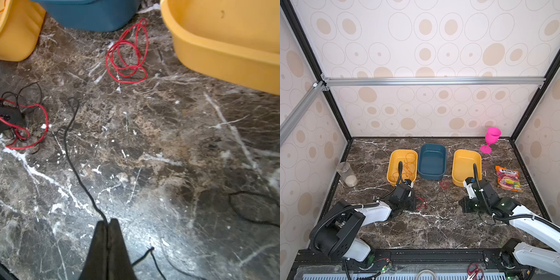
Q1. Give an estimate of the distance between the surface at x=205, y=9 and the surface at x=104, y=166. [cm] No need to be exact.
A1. Around 20 cm.

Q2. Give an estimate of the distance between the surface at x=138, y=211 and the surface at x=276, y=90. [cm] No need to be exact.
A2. Around 16 cm.

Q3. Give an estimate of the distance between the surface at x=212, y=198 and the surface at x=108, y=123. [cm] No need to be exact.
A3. Around 13 cm.

